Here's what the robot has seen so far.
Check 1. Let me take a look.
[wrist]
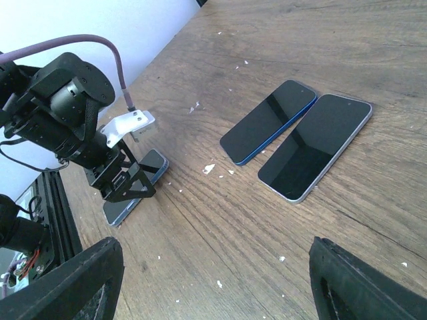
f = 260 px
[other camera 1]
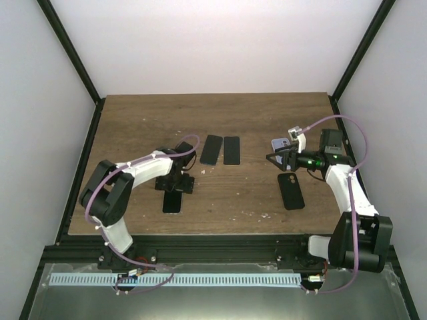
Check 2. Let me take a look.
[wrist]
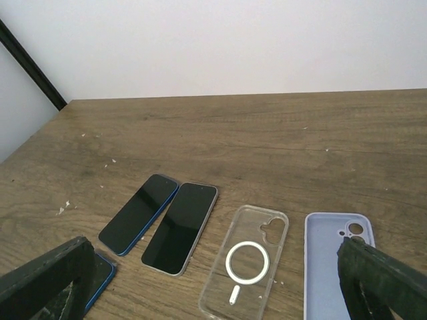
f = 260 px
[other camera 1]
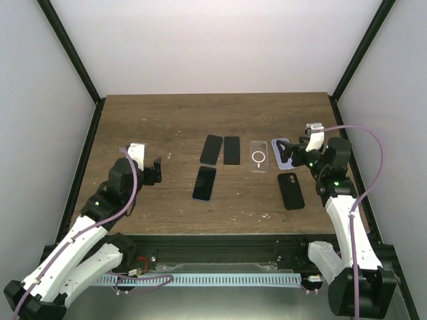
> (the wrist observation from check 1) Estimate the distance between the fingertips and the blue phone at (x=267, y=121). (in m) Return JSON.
{"result_m": 0.30}
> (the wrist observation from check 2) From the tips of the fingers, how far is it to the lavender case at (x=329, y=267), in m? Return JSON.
{"result_m": 0.26}
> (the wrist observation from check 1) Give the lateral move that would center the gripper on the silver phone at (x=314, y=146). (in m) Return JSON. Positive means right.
{"right_m": 0.12}
